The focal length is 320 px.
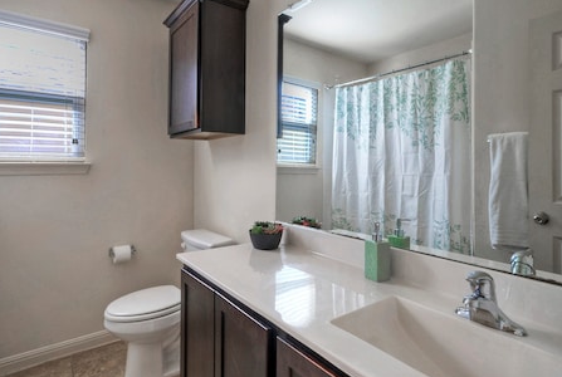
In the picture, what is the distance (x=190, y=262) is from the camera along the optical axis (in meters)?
1.34

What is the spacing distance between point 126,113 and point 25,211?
908mm

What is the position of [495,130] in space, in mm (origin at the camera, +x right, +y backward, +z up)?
(626, -974, 172)

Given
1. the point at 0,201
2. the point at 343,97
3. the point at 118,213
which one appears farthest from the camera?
the point at 118,213

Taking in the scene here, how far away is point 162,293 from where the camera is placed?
6.49 feet

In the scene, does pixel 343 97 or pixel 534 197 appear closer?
pixel 534 197

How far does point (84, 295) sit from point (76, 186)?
2.49ft

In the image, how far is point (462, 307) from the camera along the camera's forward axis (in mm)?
895

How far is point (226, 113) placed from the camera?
1.89 metres

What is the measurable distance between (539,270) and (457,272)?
20cm

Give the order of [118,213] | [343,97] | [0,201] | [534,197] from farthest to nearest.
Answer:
[118,213]
[0,201]
[343,97]
[534,197]

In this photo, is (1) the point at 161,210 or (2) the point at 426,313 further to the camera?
(1) the point at 161,210

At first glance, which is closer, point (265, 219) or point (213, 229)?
point (265, 219)

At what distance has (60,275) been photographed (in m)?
2.02

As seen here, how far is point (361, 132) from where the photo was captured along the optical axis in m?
1.42

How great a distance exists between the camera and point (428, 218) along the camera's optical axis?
1162mm

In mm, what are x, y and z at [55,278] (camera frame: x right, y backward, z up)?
(-1501, -2006, -595)

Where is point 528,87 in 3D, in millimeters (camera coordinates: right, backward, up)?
(663, -900, 274)

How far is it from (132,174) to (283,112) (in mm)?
1287

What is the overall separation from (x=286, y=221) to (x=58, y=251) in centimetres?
155

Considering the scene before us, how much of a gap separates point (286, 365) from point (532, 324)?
2.10 feet

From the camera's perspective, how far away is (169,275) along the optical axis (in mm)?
2474

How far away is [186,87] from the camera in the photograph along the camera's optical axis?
1.91m
